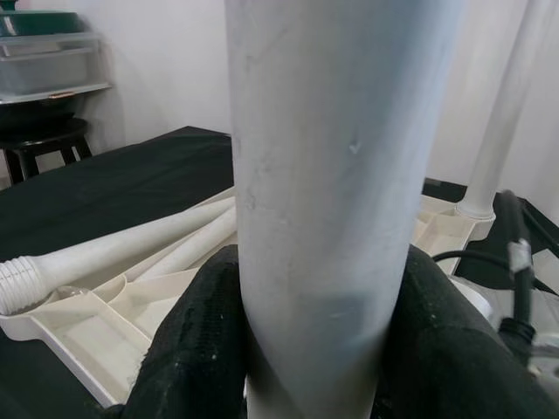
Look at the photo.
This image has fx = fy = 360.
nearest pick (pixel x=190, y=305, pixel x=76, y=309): pixel x=190, y=305
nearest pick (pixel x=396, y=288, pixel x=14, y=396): pixel x=396, y=288
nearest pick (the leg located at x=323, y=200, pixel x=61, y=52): leg located at x=323, y=200
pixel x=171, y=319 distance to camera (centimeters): 6.3
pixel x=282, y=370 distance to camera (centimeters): 6.6
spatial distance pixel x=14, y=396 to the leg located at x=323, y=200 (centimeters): 36.2
